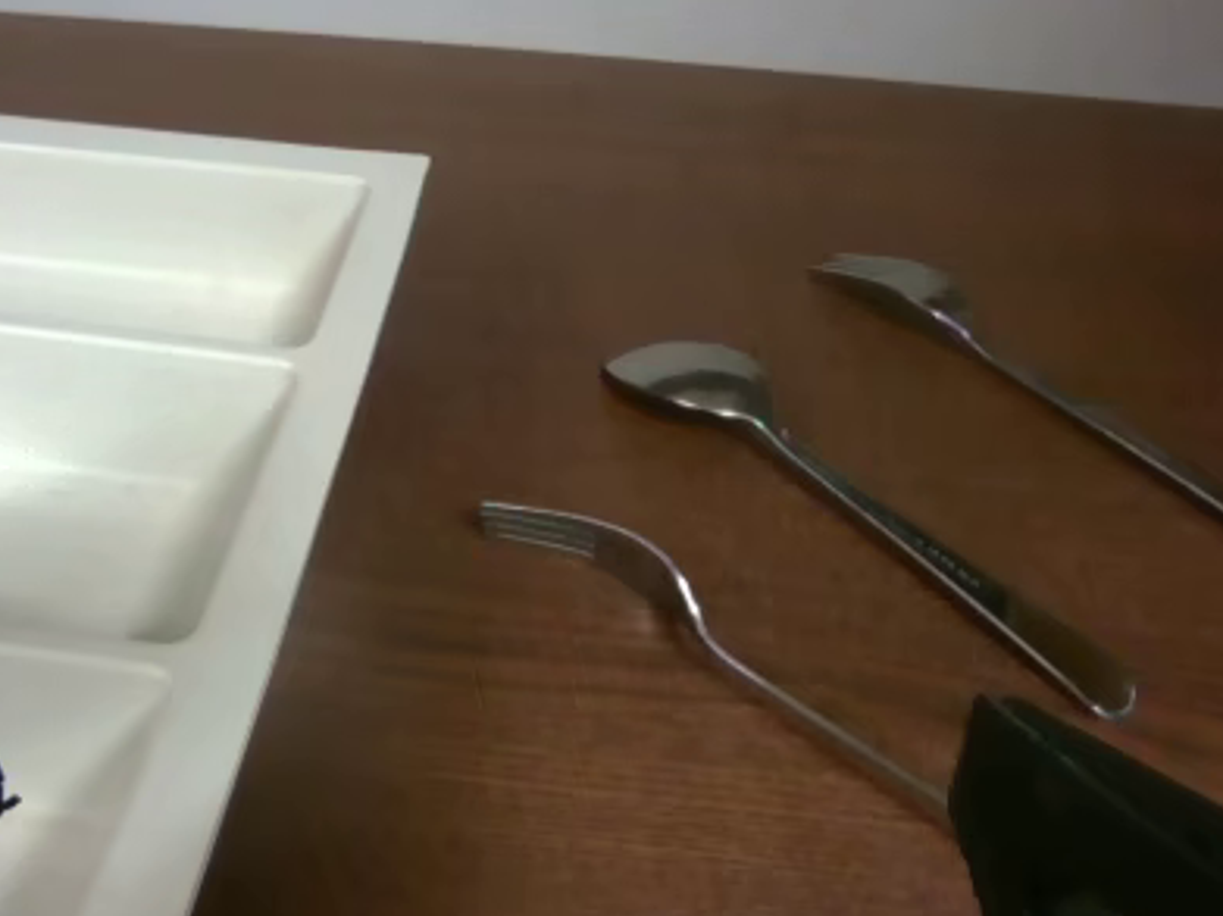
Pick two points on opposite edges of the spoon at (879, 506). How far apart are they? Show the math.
Real span ≈ 17.8 cm
Edge pixels: (645, 347), (1131, 678)
Span in the image = sqrt((1131 - 645)^2 + (678 - 347)^2) = 588 px
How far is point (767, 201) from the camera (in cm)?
46.8
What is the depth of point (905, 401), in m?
0.364
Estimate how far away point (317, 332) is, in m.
0.301
